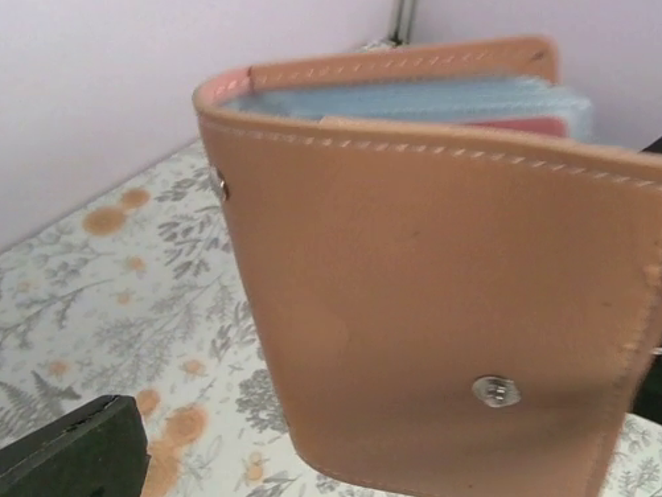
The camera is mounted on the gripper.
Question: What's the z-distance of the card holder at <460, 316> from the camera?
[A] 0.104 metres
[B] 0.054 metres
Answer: A

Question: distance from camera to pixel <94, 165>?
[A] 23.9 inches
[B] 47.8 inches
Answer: A

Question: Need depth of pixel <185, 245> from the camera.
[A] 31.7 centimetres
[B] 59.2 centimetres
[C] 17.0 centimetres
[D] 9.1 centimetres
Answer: B

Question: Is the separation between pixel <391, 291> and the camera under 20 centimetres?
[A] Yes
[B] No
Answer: A

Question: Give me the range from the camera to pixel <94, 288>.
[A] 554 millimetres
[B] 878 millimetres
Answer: A

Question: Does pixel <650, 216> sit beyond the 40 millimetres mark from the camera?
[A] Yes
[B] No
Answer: A

